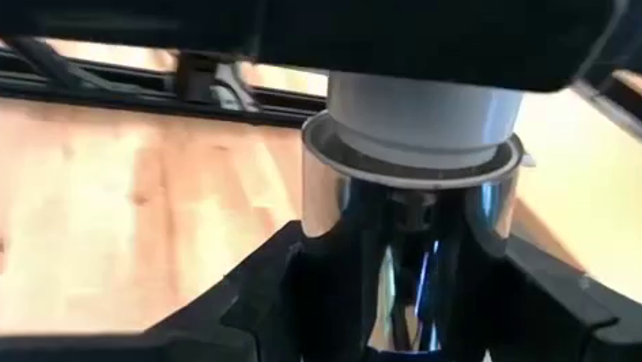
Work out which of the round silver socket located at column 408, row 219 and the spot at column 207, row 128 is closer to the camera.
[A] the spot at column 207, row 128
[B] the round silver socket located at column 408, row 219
[B]
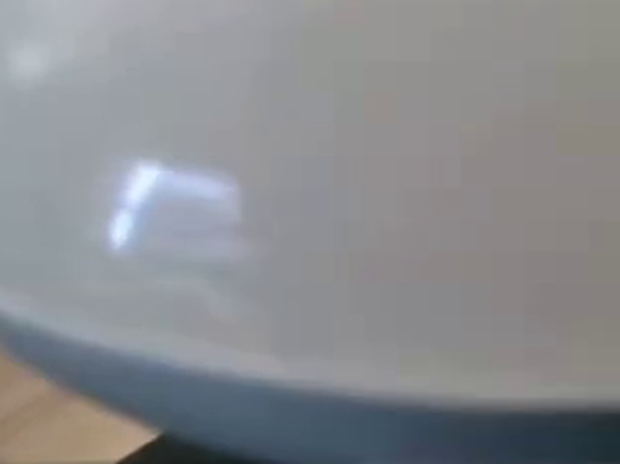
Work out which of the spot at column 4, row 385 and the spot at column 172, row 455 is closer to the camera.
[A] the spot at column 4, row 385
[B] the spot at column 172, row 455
[B]
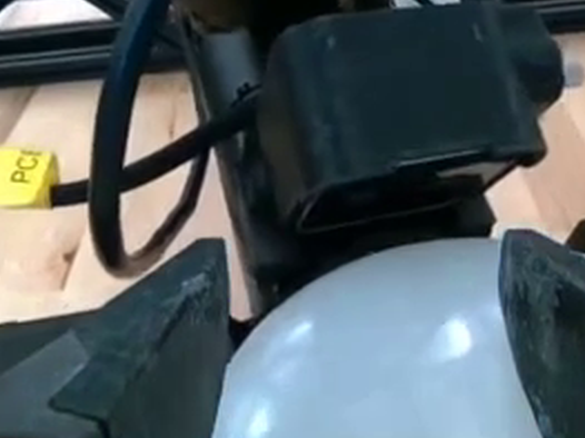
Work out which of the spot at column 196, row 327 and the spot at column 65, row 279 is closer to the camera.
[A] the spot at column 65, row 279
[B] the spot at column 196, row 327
[B]
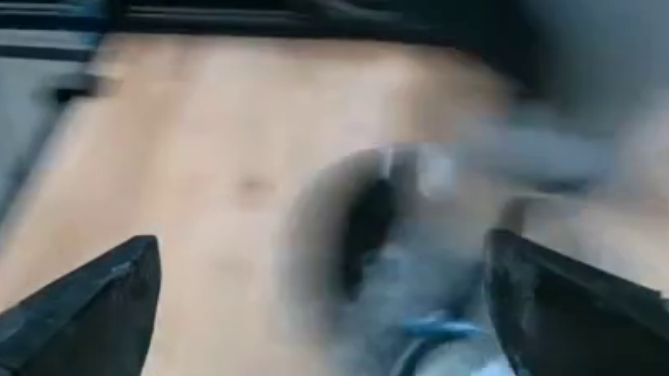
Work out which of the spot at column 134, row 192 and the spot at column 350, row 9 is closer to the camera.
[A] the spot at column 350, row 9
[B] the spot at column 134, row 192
[B]
